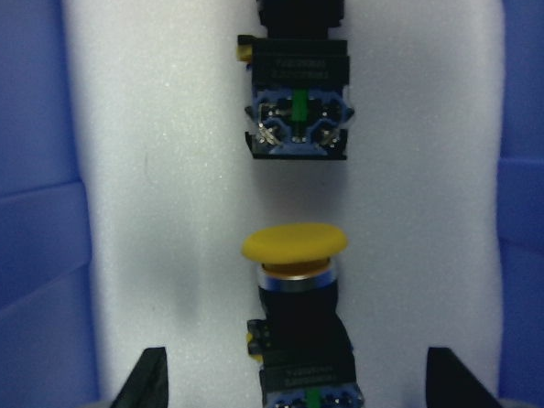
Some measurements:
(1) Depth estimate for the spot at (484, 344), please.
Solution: Close to 0.184 metres.
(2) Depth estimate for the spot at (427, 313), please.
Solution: Close to 0.182 metres.
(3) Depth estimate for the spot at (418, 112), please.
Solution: Close to 0.173 metres.
